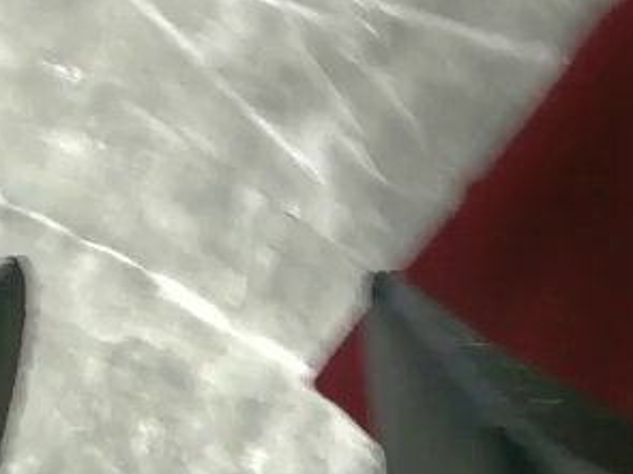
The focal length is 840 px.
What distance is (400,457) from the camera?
0.415 feet

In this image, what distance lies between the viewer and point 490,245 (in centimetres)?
21.0

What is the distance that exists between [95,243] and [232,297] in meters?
0.060

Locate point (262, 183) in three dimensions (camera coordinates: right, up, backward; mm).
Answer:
(-17, 17, -261)

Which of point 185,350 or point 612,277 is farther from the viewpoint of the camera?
point 185,350

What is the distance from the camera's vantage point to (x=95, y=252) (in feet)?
0.956

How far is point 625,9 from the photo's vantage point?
0.646 ft

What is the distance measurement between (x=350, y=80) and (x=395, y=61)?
1.5cm

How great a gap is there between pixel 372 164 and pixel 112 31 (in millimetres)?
111

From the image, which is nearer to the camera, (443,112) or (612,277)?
(612,277)

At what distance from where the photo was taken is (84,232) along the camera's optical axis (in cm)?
29.4

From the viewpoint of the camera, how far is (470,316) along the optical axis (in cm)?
21.6

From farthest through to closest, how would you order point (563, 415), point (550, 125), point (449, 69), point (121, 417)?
1. point (121, 417)
2. point (449, 69)
3. point (550, 125)
4. point (563, 415)

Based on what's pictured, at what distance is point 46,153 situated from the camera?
0.303 m

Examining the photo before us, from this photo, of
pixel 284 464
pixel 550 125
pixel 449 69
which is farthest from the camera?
pixel 284 464

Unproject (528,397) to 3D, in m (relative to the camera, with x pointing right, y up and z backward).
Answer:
(0.022, -0.017, -0.093)

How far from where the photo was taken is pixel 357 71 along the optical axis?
0.247 metres

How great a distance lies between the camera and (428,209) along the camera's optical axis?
23.8 centimetres

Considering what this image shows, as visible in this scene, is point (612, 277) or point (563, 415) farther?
point (612, 277)

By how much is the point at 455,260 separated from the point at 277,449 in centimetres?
8.6

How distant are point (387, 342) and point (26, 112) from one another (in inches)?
8.59

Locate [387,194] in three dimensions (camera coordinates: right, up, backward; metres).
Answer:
(0.020, 0.012, -0.243)

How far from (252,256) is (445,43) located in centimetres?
8.6
